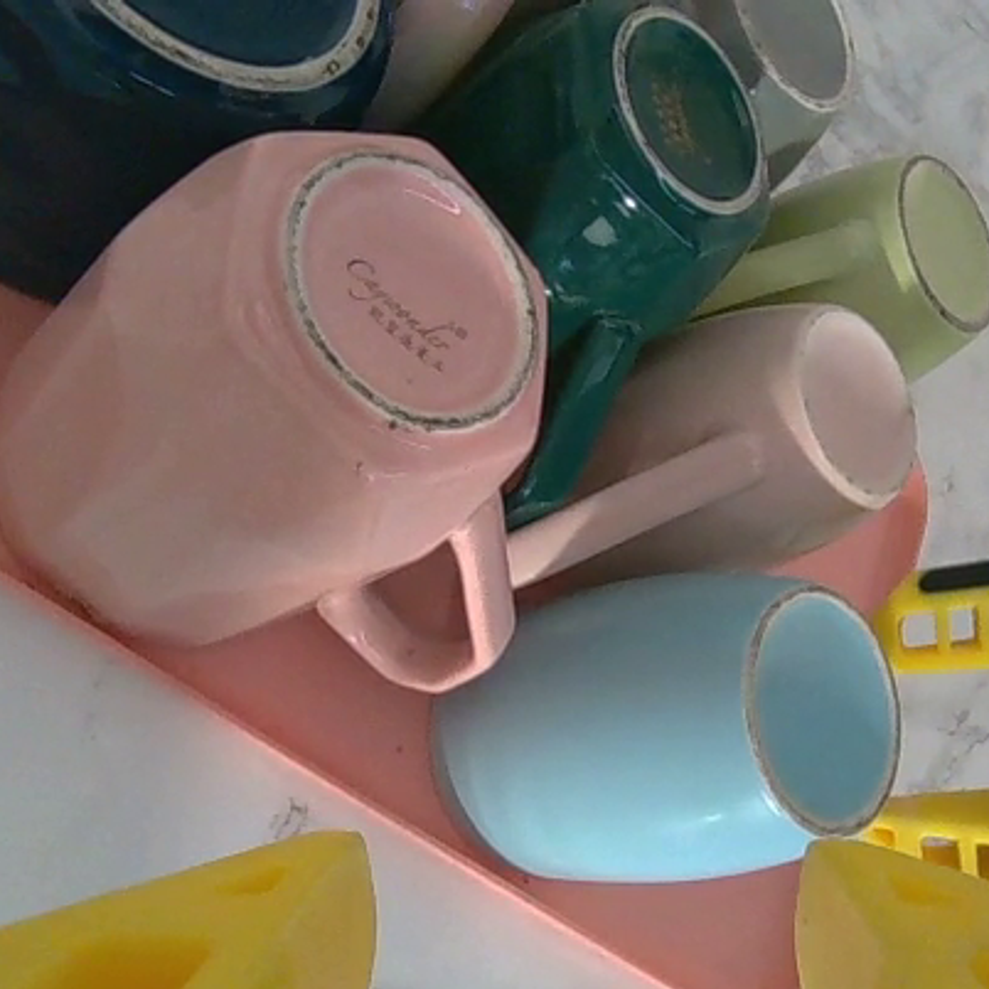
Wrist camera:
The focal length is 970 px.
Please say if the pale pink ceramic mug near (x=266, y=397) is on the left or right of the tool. left
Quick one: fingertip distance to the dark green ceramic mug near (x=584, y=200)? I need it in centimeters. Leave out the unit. 15.2
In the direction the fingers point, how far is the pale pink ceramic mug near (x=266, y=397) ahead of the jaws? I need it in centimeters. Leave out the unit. 6.6
